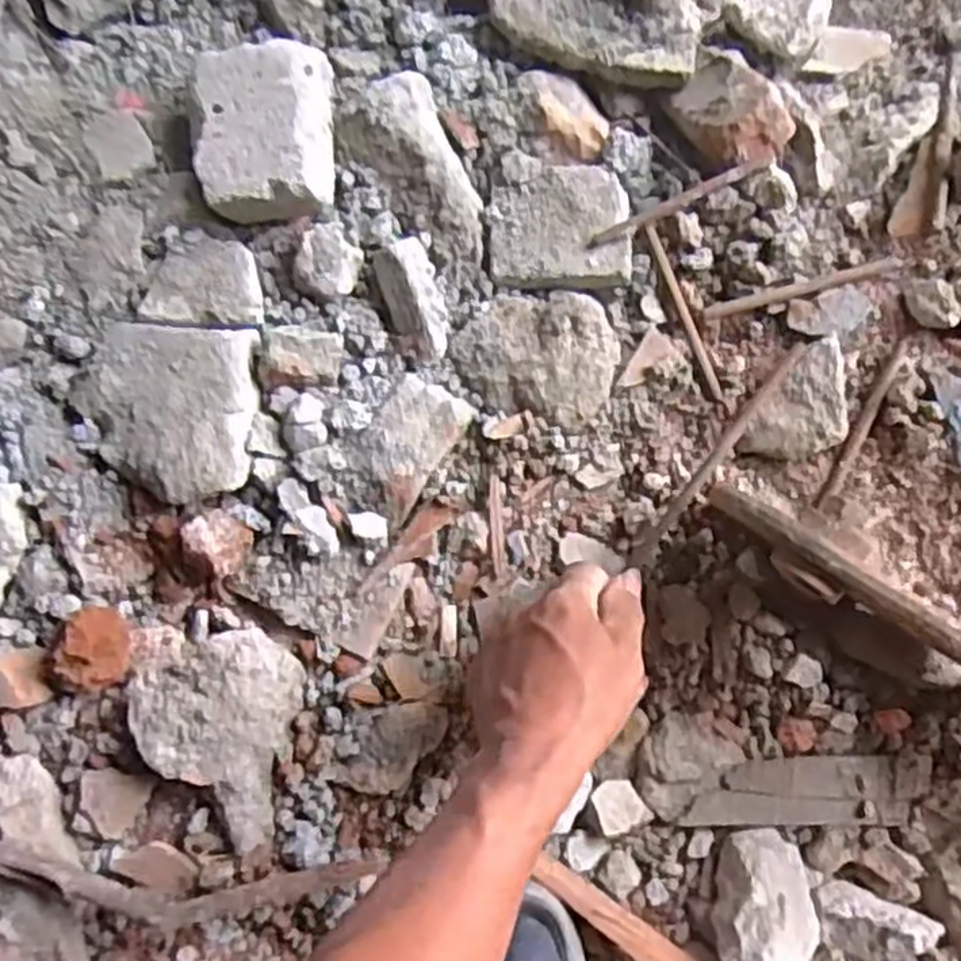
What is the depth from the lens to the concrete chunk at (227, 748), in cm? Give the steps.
Edge pixels: (245, 628), (245, 858)
Physical size across the view ~ 12.7 cm
Size in the image = 858 - 628 = 230 px
Focal length ~ 910 px
Distance = focal length * physical size / size in the image = 910 * 12.7 / 230 = 50.2 cm
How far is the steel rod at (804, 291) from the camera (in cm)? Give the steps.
Edge pixels: (703, 314), (905, 262)
Physical size across the view ~ 12.2 cm
Size in the image = sqrt((905 - 703)**2 + (314 - 262)**2) = 209 px
Distance = focal length * physical size / size in the image = 910 * 12.2 / 209 = 53.1 cm
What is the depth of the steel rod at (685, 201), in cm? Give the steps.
Edge pixels: (585, 247), (770, 157)
Physical size across the view ~ 11.9 cm
Size in the image = sqrt((770 - 585)**2 + (247 - 157)**2) = 206 px
Distance = focal length * physical size / size in the image = 910 * 11.9 / 206 = 52.6 cm
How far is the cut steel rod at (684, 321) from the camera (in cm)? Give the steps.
Edge pixels: (647, 224), (719, 402)
Physical size across the view ~ 11.2 cm
Size in the image = sqrt((719 - 647)**2 + (402 - 224)**2) = 192 px
Distance = focal length * physical size / size in the image = 910 * 11.2 / 192 = 53.1 cm
